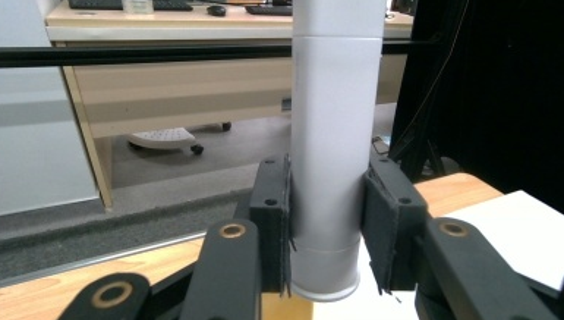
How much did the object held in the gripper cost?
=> The photo doesn't show a price, so I can't tell.
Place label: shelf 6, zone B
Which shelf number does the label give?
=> Shelf 6
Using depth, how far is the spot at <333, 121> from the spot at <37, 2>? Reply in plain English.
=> I get 118.4 centimeters.
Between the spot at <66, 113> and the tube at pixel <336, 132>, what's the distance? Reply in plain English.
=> ~125.7 centimeters
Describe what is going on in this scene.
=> A black two-fingered gripper is holding a pale grey cylindrical object upright above a light wooden surface. White sheet-like material lies on the surface to the right. Behind it there is a desk with a few items on top and part of a wheeled base on the floor.
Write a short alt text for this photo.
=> A black robotic gripper grasps a pale grey cylinder over a wooden tabletop, with a desk behind.
